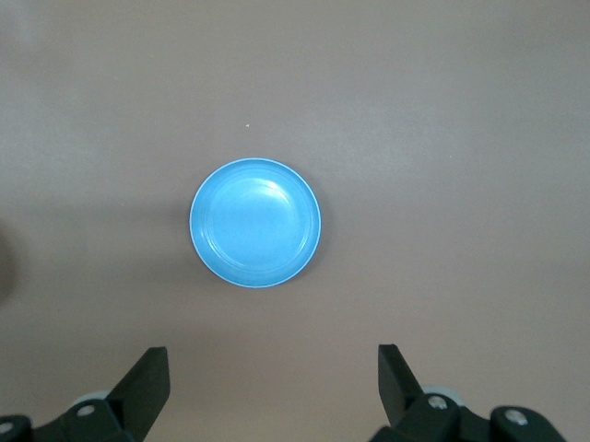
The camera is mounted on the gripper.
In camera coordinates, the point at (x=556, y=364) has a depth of 58.2 cm.
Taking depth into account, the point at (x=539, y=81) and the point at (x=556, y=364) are 45.3 cm apart.
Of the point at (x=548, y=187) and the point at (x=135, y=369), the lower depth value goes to the point at (x=135, y=369).
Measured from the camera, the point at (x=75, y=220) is 55.7 cm away.
